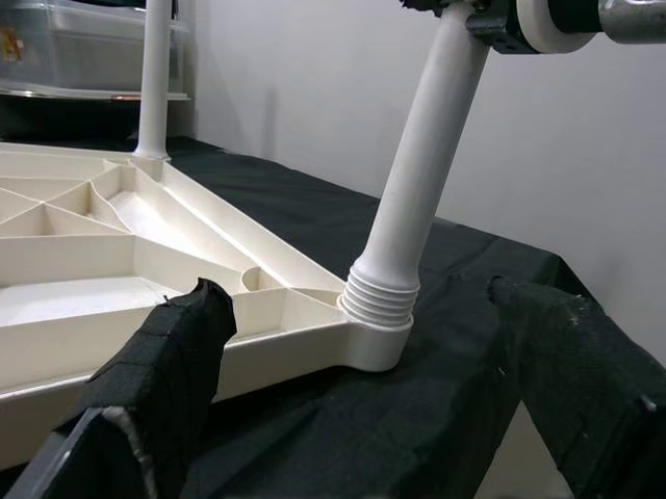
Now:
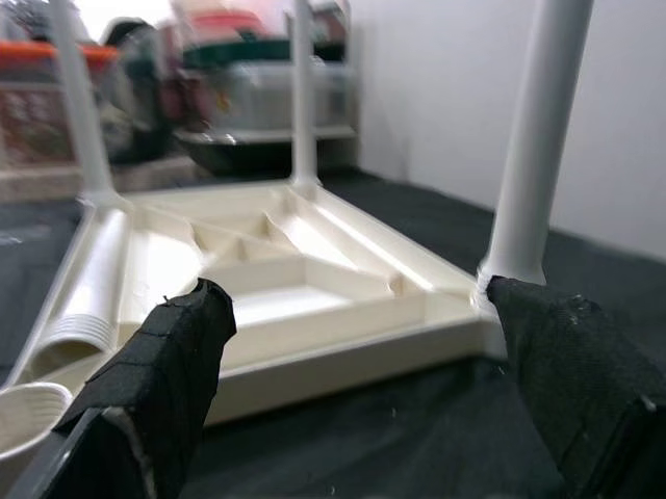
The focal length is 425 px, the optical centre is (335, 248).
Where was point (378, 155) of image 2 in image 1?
[215, 125]
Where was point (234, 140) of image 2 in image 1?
[30, 92]
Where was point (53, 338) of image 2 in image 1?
out of view
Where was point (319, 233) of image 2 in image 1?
[160, 213]
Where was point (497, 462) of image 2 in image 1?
[394, 455]
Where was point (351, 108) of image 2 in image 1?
[184, 70]
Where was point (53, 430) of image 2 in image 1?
on the gripper
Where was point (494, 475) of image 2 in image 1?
[394, 471]
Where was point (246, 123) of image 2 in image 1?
[47, 73]
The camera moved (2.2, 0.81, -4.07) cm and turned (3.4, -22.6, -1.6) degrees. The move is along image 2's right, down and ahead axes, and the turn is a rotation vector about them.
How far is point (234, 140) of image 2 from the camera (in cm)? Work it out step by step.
Same point in image 1: (30, 92)
Lens distortion: small
Corrected for the turn = (30, 92) rotated by (-3.4, 22.6, 1.6) degrees = (242, 138)
Disparity in x = 242 - 234 = 8 px, too small to triangulate
Estimated depth ≈ 86.2 cm
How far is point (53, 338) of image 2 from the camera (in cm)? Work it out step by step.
Same point in image 1: out of view, so can't triangulate
Estimated depth ≈ 25.6 cm
